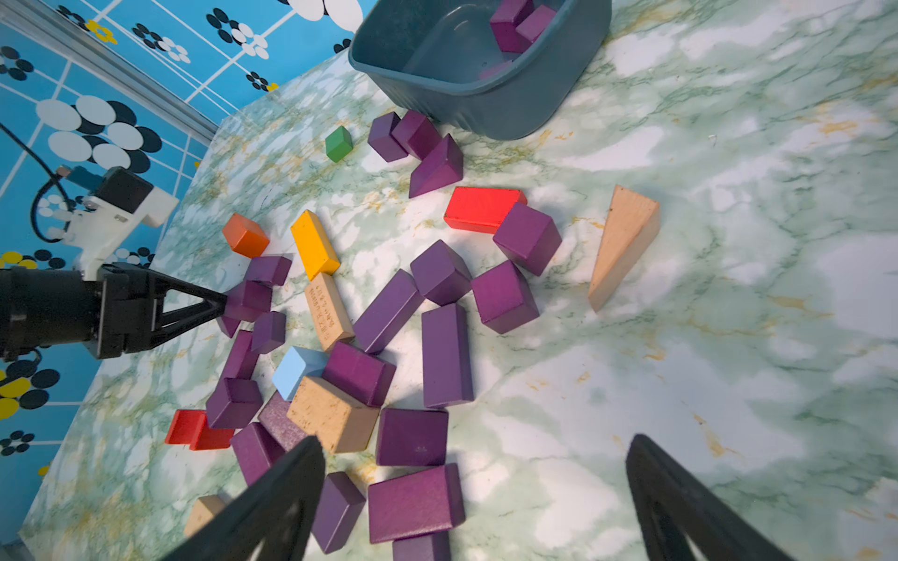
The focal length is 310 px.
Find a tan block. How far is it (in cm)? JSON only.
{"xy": [332, 322], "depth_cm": 26.2}
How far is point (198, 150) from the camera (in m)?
0.67
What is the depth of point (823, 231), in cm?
15.3
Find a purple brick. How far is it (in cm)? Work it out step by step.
Location: (394, 305)
Endpoints: (373, 301), (402, 325)
Span in pixels = sqrt((402 - 373)**2 + (325 - 301)**2) = 38 px
Actual span ~ 3.0 cm
Depth = focal length * actual span / span in pixels = 310 * 3.0 / 38 = 24.5 cm
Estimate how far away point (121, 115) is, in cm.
57.6
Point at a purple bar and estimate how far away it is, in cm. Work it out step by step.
Location: (444, 322)
Endpoints: (423, 358), (468, 353)
Span in pixels = sqrt((468 - 423)**2 + (358 - 353)**2) = 45 px
Actual span ~ 3.1 cm
Depth = focal length * actual span / span in pixels = 310 * 3.1 / 45 = 21.4 cm
